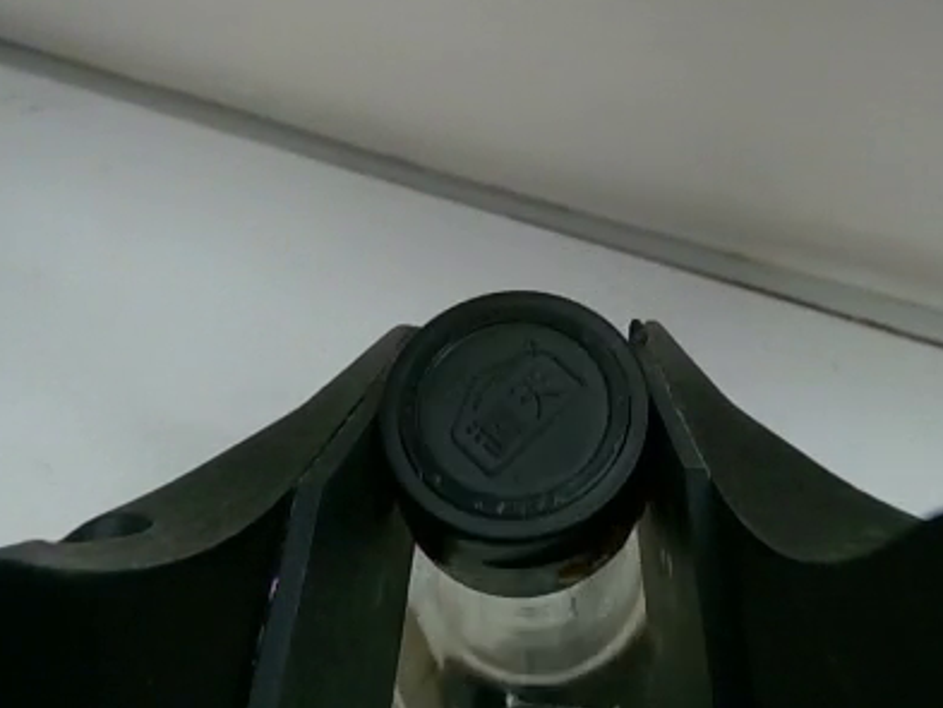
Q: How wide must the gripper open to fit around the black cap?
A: 1.1 in
